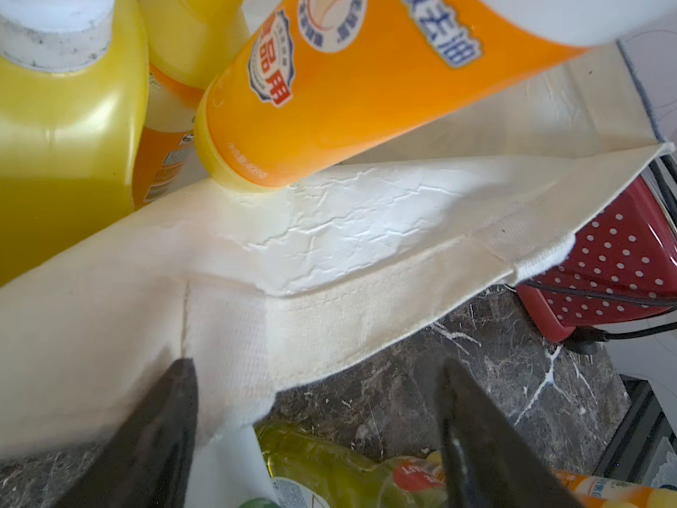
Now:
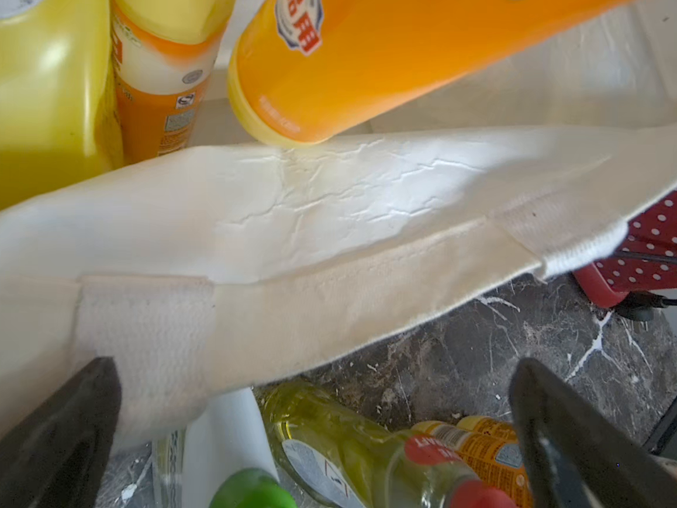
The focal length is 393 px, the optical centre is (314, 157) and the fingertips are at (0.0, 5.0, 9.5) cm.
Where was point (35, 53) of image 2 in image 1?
[91, 100]
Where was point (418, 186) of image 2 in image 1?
[408, 209]
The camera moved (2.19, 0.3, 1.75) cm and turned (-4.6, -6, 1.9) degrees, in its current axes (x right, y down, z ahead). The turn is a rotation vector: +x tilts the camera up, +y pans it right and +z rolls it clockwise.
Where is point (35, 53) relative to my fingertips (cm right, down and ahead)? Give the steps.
In image 1: (91, 100)
Lens distortion: small
Without the rotation = (91, 100) rotated by (4.6, 6, -1.9) degrees = (138, 78)
Parallax in x = 138 - 35 = 103 px
Pixels from centre = 138 - 314 = -176 px
Depth = (focal length * move right - pixels from centre * move ahead) / parallax = (393 * 2.19 - (-176) * 1.75) / 103 = (860.67 - (-308)) / 103 = 1168.67 / 103 = 11.3 cm
Right of the camera ≈ -8.0 cm
Down from the camera ≈ -2.8 cm
From the fingertips = (right, down, depth) - fingertips = (-8.0, -2.8, 11.3) - (0.0, 5.0, 9.5) = (-8.0, -7.8, 1.8) cm
Between the fingers? no
